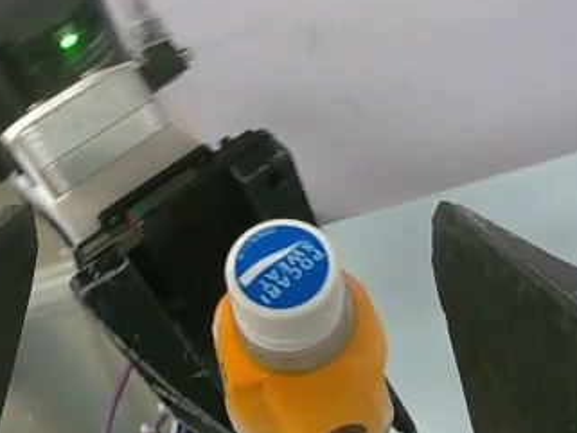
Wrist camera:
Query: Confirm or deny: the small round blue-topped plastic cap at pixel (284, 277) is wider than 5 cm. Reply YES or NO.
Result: NO
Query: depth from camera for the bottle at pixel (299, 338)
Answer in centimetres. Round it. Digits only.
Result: 19
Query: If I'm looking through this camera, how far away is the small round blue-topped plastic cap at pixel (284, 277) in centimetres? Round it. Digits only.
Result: 19
